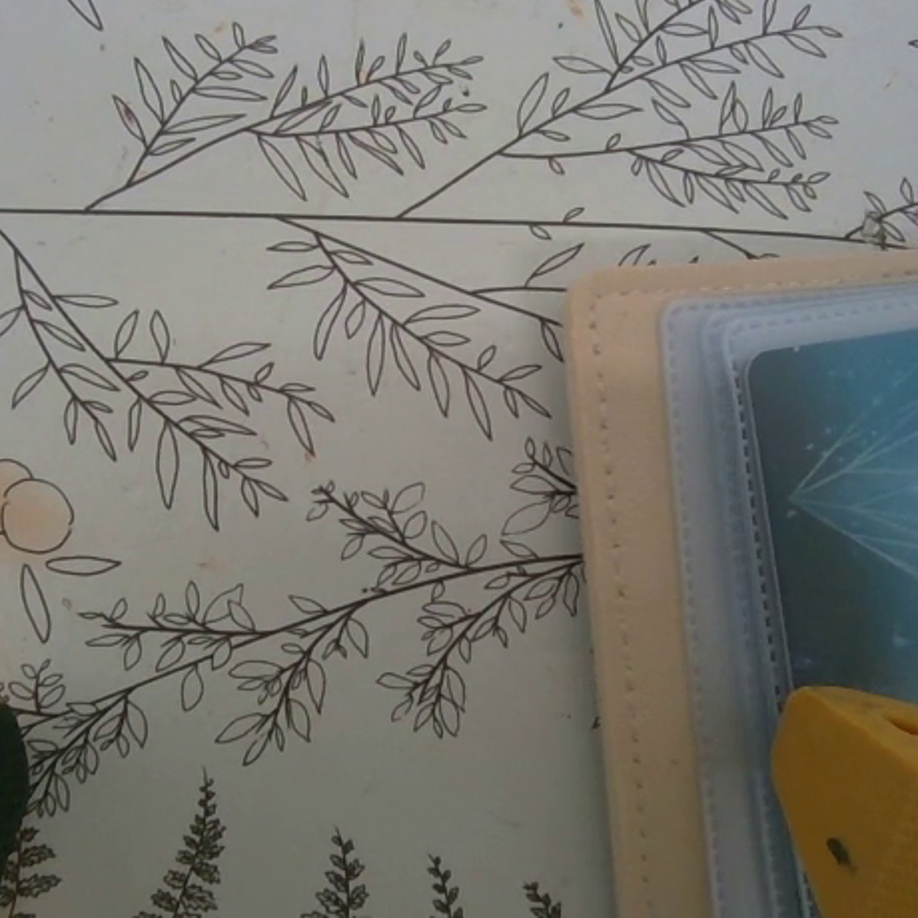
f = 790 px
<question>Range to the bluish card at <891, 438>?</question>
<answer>The bluish card at <891, 438> sits about 9.5 centimetres away.</answer>
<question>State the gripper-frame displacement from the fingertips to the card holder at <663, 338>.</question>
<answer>3.4 centimetres to the right, 4.1 centimetres up and 2.5 centimetres forward to get there.</answer>
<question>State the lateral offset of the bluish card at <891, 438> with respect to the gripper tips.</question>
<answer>My estimate is 6.0 centimetres to the right.</answer>
